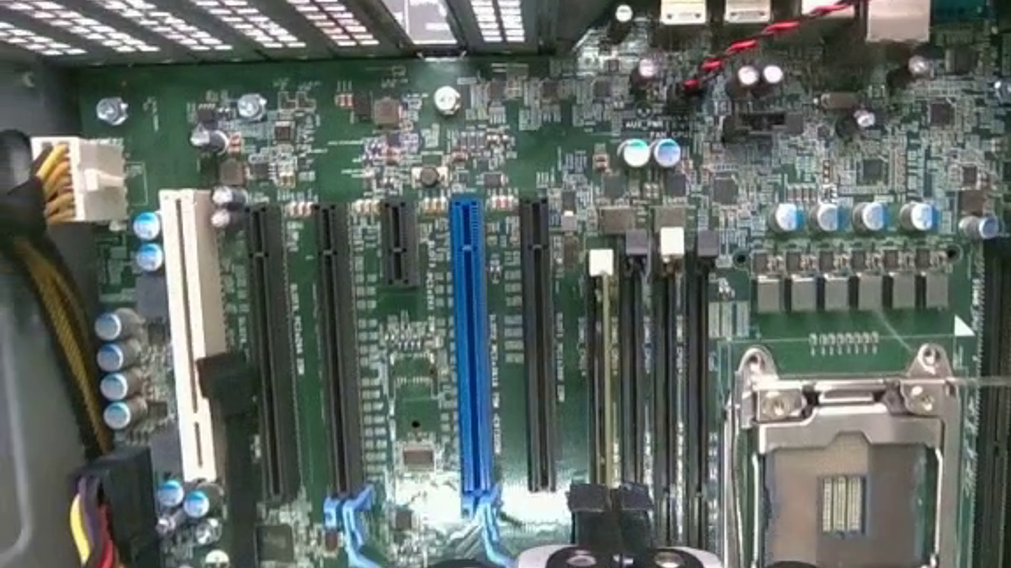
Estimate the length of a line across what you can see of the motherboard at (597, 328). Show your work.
True span ≈ 27.2 cm
Edge pixels: (105, 359), (982, 304)
Apparent span = √((982 − 105)² + (359 − 304)²) = 879 px
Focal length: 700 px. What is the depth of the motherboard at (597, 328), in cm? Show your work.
Distance from the camera = focal length × true span ÷ apparent span = 700 × 27.2 ÷ 879 = 21.7 cm
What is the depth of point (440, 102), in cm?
20.6
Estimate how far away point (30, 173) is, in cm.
17.7
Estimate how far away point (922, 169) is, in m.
0.213
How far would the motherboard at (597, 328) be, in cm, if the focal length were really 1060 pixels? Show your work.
Distance from the camera = focal length × true span ÷ apparent span = 1060 × 27.2 ÷ 879 = 32.8 cm
